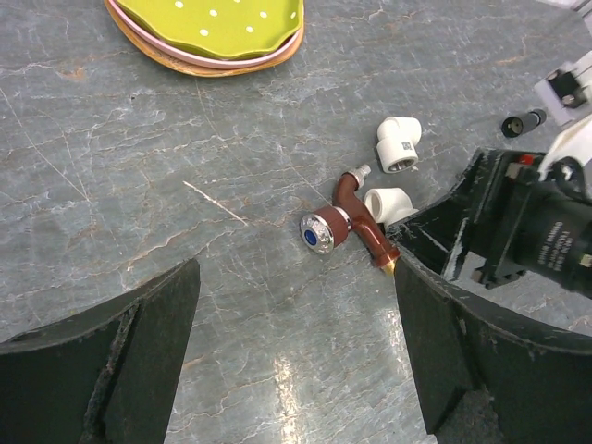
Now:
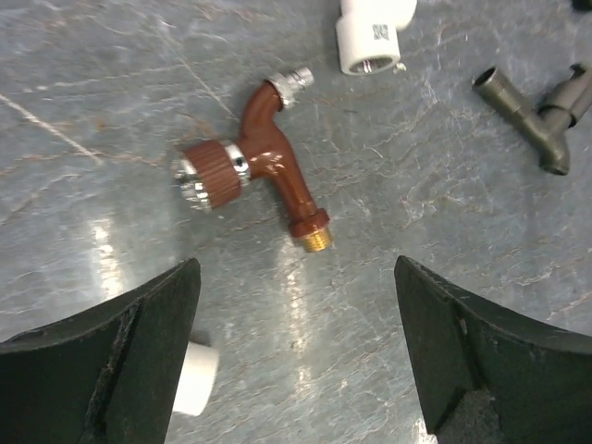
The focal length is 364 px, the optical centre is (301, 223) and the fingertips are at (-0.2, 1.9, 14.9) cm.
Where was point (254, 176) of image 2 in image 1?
[351, 228]
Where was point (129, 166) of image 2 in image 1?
[263, 227]
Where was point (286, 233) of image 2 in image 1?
[363, 271]
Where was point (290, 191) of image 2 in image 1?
[373, 237]
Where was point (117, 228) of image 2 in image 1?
[257, 266]
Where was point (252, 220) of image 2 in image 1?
[341, 262]
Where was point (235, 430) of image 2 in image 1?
[345, 430]
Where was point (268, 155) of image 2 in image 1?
[357, 215]
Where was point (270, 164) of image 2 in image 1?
[359, 220]
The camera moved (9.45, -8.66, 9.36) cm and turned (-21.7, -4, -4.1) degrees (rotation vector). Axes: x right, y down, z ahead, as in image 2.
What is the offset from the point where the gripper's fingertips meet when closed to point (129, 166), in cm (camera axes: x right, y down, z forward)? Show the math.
Match in image 1: (263, 227)
Lens distortion: small
Without the rotation = (263, 227) rotated by (21.7, 4, 4.1) degrees = (292, 81)
Disparity in x = 292 - 129 = 163 px
Pixels from centre = 292 - 301 = -9 px
Depth = (focal length · move right - pixels from centre · move ahead) / disparity = (364 · 9.45 - (-9) · 9.36) / 163 = (3439.8 - (-84.24)) / 163 = 3524.04 / 163 = 21.6 cm
Right of the camera = (x - centre x) · depth / focal length = (129 - 301) · 21.6 / 364 = -10.2 cm
Down from the camera = (y - centre y) · depth / focal length = (166 - 223) · 21.6 / 364 = -3.4 cm
From the fingertips = (right, down, depth) - fingertips = (-10.2, -3.4, 21.6) - (-0.2, 1.9, 14.9) = (-10.0, -5.3, 6.7) cm
Would the fingertips close on that exact spot? no
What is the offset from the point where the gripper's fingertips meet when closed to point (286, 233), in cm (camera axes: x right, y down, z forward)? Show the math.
Match in image 1: (363, 271)
Lens distortion: small
Without the rotation = (363, 271) rotated by (21.7, 4, 4.1) degrees = (393, 136)
Disparity in x = 393 - 286 = 107 px
Pixels from centre = 393 - 301 = 92 px
Depth = (focal length · move right - pixels from centre · move ahead) / disparity = (364 · 9.45 - 92 · 9.36) / 107 = (3439.8 - 861.12) / 107 = 2578.68 / 107 = 24.1 cm
Right of the camera = (x - centre x) · depth / focal length = (286 - 301) · 24.1 / 364 = -1.0 cm
Down from the camera = (y - centre y) · depth / focal length = (233 - 223) · 24.1 / 364 = 0.7 cm
From the fingertips = (right, down, depth) - fingertips = (-1.0, 0.7, 24.1) - (-0.2, 1.9, 14.9) = (-0.8, -1.2, 9.2) cm
Would the fingertips close on that exact spot? no
